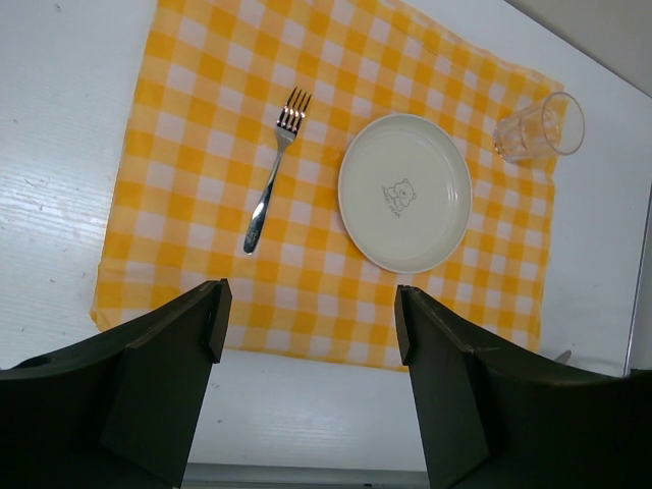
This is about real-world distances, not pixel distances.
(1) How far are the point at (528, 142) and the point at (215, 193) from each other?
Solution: 42.6 centimeters
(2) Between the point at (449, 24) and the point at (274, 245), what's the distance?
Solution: 39.3 centimeters
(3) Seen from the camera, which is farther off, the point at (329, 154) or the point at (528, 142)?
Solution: the point at (528, 142)
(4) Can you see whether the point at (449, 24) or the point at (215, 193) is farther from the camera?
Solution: the point at (449, 24)
